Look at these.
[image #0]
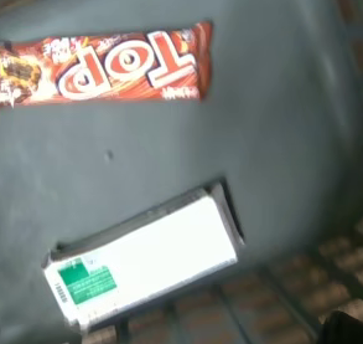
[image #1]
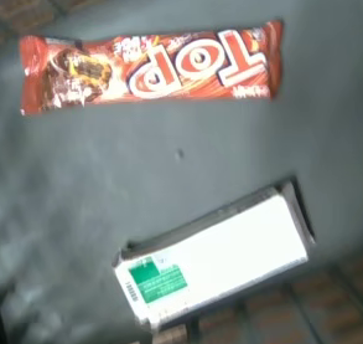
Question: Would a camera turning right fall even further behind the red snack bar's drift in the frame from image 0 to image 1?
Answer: No.

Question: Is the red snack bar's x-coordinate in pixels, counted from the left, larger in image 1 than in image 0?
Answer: Yes.

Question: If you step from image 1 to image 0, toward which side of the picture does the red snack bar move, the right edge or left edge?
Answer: Left edge.

